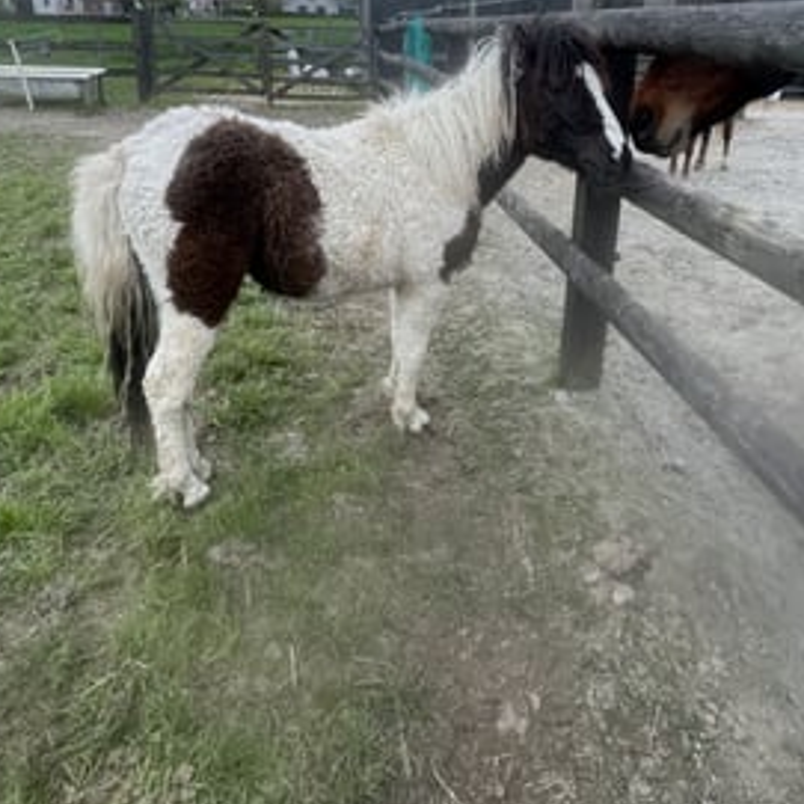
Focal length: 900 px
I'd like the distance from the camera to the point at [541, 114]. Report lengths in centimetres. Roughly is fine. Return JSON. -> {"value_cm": 242}
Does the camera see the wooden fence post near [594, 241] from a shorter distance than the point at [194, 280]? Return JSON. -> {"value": false}
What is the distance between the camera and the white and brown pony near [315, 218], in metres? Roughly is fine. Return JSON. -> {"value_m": 2.15}
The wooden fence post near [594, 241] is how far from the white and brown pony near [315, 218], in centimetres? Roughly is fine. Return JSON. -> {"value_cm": 90}
